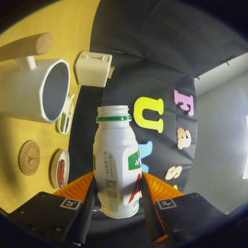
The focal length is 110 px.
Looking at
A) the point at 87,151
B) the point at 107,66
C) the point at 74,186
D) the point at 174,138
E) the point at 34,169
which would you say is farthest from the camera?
the point at 174,138

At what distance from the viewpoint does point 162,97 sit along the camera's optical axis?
919 millimetres

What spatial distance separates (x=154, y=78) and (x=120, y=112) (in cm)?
97.7

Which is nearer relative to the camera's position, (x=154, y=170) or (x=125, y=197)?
(x=125, y=197)

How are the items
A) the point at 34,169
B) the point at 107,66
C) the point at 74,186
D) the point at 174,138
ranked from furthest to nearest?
the point at 174,138 > the point at 107,66 > the point at 34,169 > the point at 74,186

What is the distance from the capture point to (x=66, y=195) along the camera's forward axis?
7.2cm

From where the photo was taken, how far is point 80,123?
2.392 ft

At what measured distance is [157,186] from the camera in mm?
95

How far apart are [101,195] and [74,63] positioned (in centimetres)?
54.1

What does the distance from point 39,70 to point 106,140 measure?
4.27 inches

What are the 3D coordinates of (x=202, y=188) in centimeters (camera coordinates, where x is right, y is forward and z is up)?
(106.8, 99.2, -96.6)

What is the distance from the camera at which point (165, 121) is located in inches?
35.32

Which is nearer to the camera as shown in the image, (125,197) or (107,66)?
(125,197)

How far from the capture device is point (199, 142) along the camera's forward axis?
1.034 m

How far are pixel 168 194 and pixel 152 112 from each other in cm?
83.5

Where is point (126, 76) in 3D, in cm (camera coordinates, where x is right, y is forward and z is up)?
(2.1, 85.1, 44.9)

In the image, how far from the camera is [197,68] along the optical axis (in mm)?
874

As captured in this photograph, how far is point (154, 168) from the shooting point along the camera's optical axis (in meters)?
0.828

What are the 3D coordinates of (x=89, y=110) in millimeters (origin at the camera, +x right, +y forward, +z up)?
(-239, 754, 104)

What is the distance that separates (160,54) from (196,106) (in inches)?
27.77

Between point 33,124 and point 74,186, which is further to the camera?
point 33,124

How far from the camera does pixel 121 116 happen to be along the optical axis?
10.3 cm

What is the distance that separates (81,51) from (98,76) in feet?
0.642
